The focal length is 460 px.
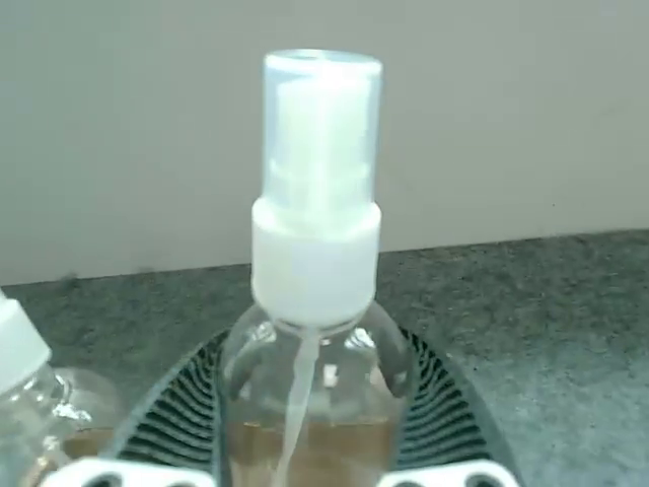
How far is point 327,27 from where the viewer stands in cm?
23.9

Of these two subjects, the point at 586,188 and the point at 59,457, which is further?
the point at 586,188

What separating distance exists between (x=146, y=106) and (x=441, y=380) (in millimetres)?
246

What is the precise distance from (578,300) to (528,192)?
7.2cm

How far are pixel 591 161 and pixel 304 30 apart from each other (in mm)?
180

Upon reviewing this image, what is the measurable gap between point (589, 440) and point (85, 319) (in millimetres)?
298

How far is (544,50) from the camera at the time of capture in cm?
23.6

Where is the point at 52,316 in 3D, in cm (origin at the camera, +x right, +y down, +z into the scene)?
(-19.6, 5.0, 31.6)

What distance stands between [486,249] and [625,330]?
93mm

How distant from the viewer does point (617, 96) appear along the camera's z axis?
0.807 feet

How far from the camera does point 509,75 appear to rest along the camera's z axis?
0.24 metres

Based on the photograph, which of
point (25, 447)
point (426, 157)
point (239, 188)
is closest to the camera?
point (25, 447)

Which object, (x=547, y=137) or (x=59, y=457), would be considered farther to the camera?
(x=547, y=137)

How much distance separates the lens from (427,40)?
0.24 m

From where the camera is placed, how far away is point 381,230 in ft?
1.01

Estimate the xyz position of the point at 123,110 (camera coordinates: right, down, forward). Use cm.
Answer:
(-12.7, -8.0, 27.4)

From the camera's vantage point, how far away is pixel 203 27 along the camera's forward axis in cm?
24.4

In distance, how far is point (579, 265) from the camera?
0.27 metres

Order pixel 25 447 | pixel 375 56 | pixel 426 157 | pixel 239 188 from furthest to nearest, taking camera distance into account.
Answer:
pixel 239 188, pixel 426 157, pixel 375 56, pixel 25 447

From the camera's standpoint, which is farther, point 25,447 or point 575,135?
point 575,135

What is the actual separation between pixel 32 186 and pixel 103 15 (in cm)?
13.2

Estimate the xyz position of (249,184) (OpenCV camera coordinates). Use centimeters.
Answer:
(-5.5, -3.9, 29.5)

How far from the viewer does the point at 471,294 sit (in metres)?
0.27
